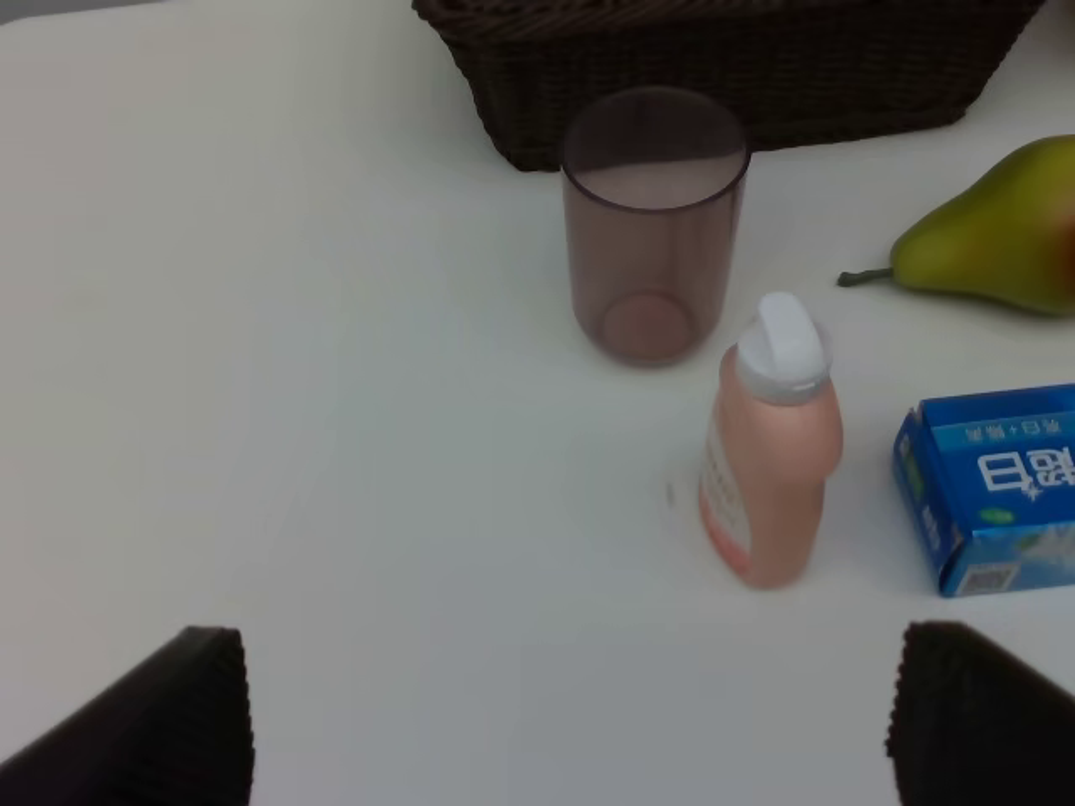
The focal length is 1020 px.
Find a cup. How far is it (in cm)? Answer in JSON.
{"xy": [650, 219], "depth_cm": 29.3}
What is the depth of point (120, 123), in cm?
44.6
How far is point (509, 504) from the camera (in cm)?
32.9
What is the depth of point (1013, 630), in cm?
30.0
